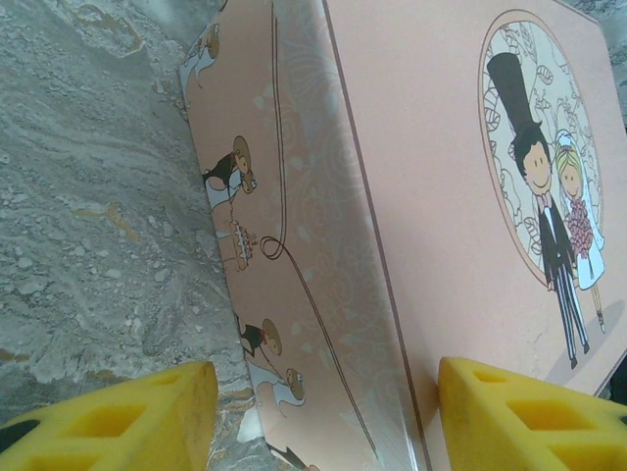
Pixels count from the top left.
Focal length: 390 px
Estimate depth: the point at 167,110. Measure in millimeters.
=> 148 mm.
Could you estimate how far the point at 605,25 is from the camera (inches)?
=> 18 in.
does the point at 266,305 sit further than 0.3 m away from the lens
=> No.
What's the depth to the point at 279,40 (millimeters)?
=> 98 mm.
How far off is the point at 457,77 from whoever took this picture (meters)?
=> 0.12 m.
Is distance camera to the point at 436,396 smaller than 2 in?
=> No.
